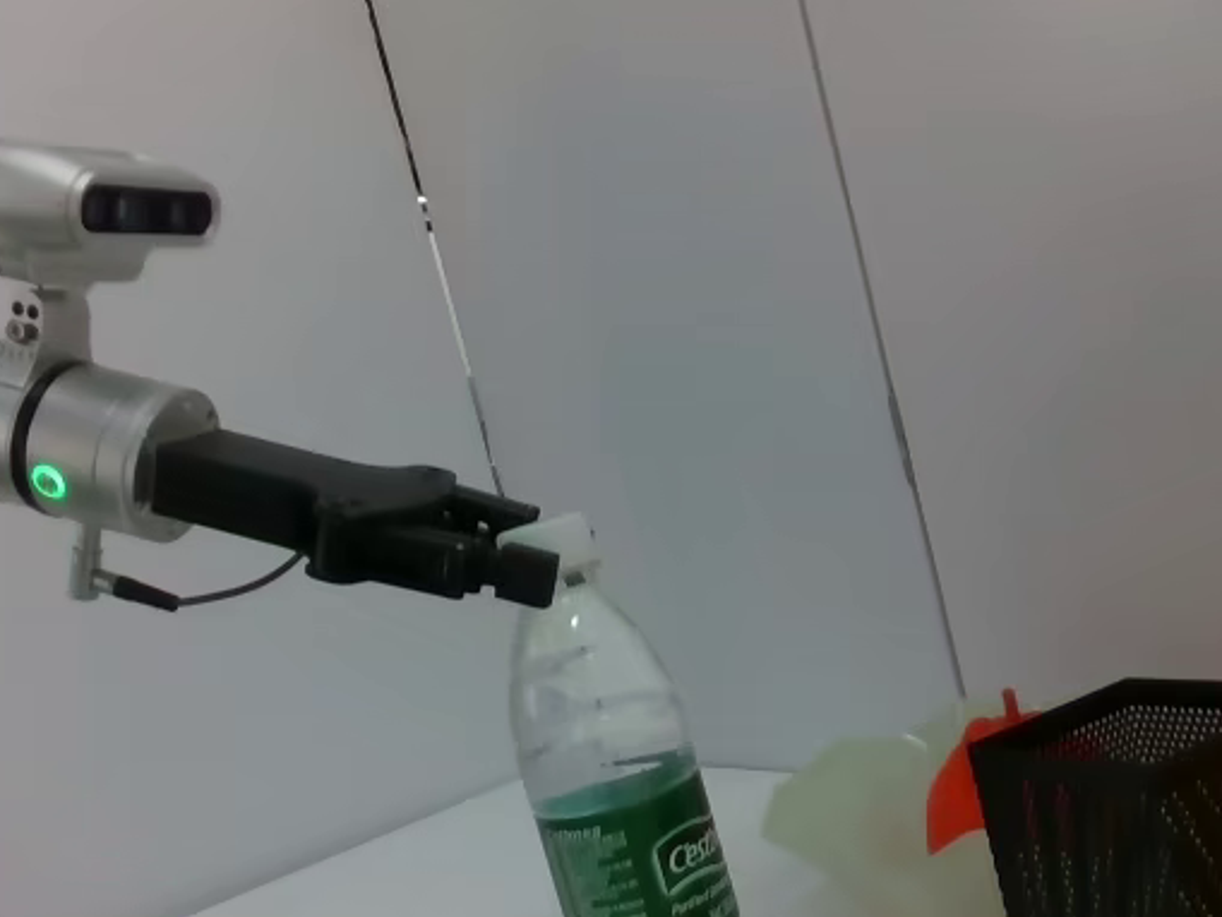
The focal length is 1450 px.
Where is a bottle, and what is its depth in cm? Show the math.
Location: (606, 754)
Endpoints: (532, 802), (693, 755)
Size in the image = √((693 - 532)² + (802 - 755)²) = 168 px
True size ≈ 5.6 cm
Distance = focal length · true size / size in the image = 1450 · 5.6 / 168 = 48.3 cm
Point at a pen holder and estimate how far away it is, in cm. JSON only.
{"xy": [1177, 862], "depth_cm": 37.9}
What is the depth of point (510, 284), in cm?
99.1
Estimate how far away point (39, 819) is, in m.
0.890
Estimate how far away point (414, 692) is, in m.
1.026
